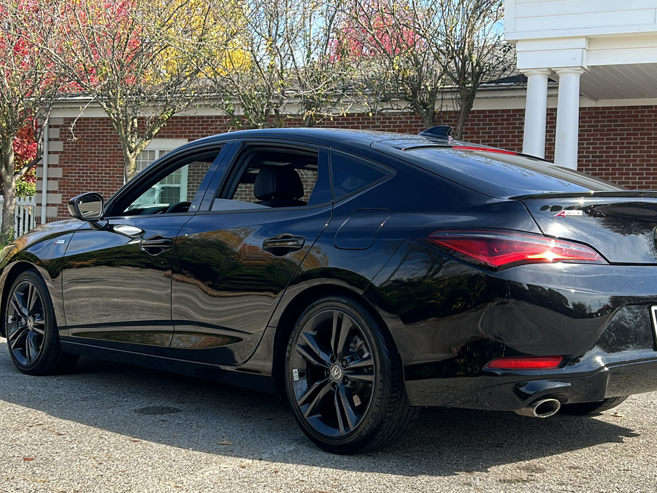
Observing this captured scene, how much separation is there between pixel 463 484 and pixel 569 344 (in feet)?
2.33

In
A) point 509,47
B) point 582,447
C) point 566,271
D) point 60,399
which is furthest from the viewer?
point 509,47

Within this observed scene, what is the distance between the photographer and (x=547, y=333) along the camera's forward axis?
344cm

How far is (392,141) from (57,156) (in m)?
17.8

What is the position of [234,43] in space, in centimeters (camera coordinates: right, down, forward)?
(-163, -354, 1547)

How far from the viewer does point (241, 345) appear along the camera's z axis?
4401 millimetres

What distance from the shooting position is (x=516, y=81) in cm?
1583

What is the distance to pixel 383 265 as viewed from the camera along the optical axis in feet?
12.3

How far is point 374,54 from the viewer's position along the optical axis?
14.9 metres

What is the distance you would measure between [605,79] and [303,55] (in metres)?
5.32

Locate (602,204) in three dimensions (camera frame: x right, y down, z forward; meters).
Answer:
(1.16, -0.18, 3.69)

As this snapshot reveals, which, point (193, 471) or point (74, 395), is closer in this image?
point (193, 471)

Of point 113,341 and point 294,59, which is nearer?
point 113,341

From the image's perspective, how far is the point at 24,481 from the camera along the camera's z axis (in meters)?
3.60

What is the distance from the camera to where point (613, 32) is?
38.1 ft

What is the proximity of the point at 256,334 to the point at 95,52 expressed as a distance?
43.6 feet

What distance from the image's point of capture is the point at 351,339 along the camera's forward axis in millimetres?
3925

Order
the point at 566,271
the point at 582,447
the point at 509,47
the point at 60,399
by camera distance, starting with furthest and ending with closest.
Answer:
1. the point at 509,47
2. the point at 60,399
3. the point at 582,447
4. the point at 566,271

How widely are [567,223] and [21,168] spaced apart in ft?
60.1

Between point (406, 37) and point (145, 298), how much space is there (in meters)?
10.7

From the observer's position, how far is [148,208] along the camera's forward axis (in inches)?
216

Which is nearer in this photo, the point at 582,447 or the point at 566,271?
the point at 566,271

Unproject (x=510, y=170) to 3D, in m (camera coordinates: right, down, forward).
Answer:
(0.85, -0.35, 4.09)
